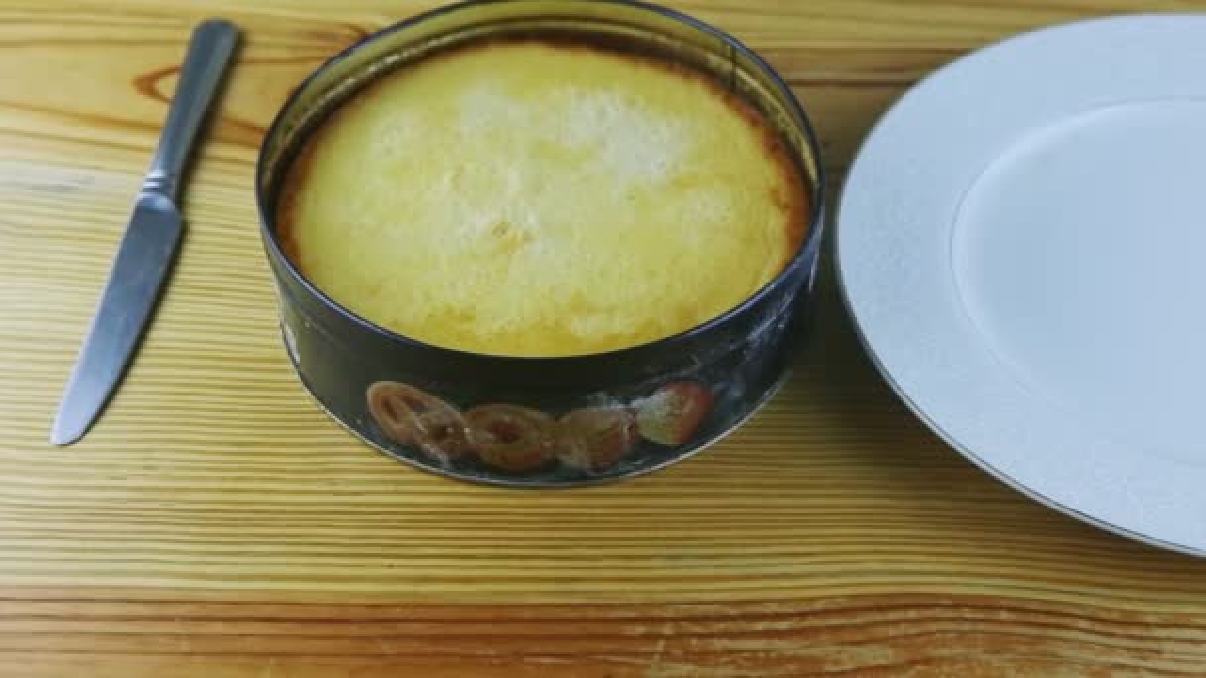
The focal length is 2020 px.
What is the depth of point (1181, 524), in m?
0.582
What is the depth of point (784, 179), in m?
0.664
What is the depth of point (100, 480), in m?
0.634
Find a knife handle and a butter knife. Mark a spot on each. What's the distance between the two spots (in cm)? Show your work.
Knife handle: at (191, 104), depth: about 75.3 cm
Butter knife: at (145, 238), depth: about 70.3 cm
Offset in the image plane: about 5.3 cm
Depth offset = 75.3 - 70.3 = 5.0 cm
Straight-line distance = sqrt(offset in the image plane^2 + depth offset^2) = sqrt(5.3^2 + 5.0^2) = 7.3 cm
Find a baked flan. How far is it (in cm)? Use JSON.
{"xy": [542, 199], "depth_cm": 65.5}
